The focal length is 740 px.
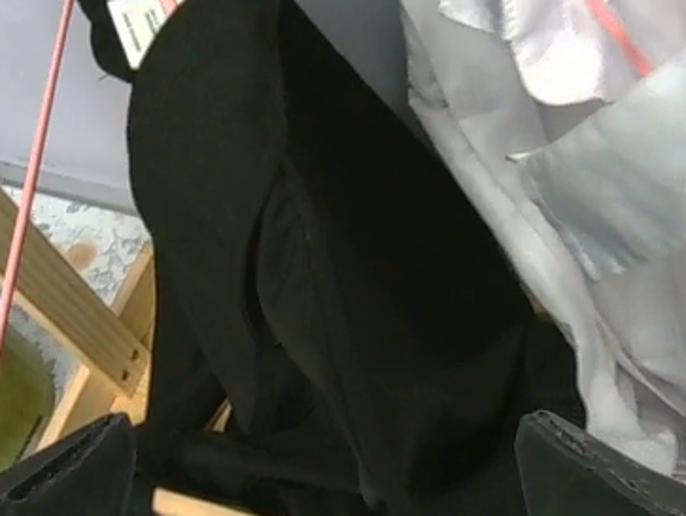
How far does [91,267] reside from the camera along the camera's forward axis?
2.524ft

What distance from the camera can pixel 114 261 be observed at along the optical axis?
76.7 centimetres

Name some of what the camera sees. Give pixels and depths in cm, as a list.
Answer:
- black shirt [324, 301]: 18.7 cm

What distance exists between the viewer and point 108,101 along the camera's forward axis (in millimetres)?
696

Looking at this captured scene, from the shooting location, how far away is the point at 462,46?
39.4 cm

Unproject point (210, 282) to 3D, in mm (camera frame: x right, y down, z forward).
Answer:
(-37, 7, 209)

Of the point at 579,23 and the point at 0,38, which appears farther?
the point at 0,38

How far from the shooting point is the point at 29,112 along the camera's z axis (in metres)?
0.79

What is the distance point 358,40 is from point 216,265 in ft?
1.07

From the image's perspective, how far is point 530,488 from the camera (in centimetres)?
13.5

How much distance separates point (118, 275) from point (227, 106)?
1.983ft

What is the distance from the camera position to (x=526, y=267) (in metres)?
0.42

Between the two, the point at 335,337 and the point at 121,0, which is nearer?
the point at 335,337

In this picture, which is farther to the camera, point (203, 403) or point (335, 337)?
point (203, 403)

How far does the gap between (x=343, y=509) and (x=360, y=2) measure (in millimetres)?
329

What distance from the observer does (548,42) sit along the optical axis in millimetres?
255

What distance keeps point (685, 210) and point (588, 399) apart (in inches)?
9.74

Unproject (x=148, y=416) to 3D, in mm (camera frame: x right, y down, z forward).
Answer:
(-156, 127, 581)
